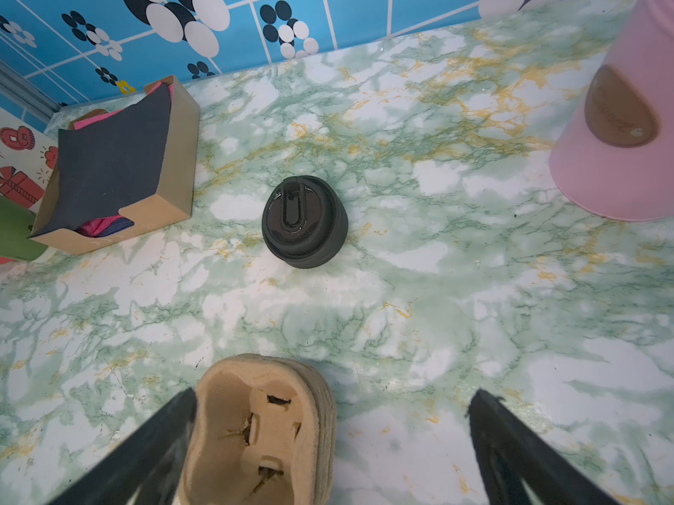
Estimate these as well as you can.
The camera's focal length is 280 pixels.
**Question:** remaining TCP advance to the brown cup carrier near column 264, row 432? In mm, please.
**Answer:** Close to 76 millimeters.

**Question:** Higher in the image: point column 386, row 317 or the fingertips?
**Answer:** Point column 386, row 317 is higher in the image.

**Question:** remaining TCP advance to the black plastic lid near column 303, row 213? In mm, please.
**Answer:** Close to 201 millimeters.

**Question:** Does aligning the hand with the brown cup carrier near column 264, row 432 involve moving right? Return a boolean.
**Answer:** false

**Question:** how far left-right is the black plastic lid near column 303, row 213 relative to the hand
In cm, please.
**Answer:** Best guess: 2.1 centimeters left.

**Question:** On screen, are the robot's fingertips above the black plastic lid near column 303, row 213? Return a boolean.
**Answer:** False.

